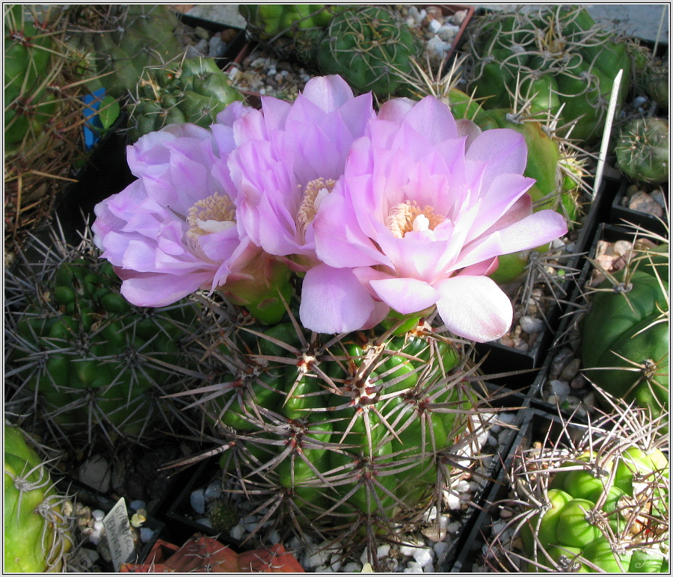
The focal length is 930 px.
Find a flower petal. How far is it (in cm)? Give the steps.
Pixel: (334, 301)
Opposite edges: (302, 286), (369, 318)
Size in pixels = √((369 − 302)² + (318 − 286)²) = 74 px
True size ≈ 1.6 cm
Depth = focal length × true size ÷ size in pixels = 930 × 1.6 ÷ 74 = 20.1 cm
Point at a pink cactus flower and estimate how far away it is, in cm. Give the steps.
Pixel: (425, 222)
Opposite edges: (309, 327), (520, 134)
Size in pixels = √((520 − 309)² + (327 − 134)²) = 286 px
True size ≈ 6.3 cm
Depth = focal length × true size ÷ size in pixels = 930 × 6.3 ÷ 286 = 20.5 cm
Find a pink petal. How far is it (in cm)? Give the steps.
Pixel: (161, 288)
Opposite edges: (121, 293), (209, 281)
Size in pixels = √((209 − 121)² + (293 − 281)²) = 89 px
True size ≈ 2.0 cm
Depth = focal length × true size ÷ size in pixels = 930 × 2.0 ÷ 89 = 20.9 cm
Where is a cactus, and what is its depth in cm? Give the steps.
Pixel: (339, 422)
Opposite edges: (184, 393), (469, 445)
Size in pixels = √((469 − 184)² + (445 − 393)²) = 290 px
True size ≈ 7.8 cm
Depth = focal length × true size ÷ size in pixels = 930 × 7.8 ÷ 290 = 25.0 cm
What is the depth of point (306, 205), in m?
0.211
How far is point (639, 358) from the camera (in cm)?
33.6
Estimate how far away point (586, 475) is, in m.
0.303
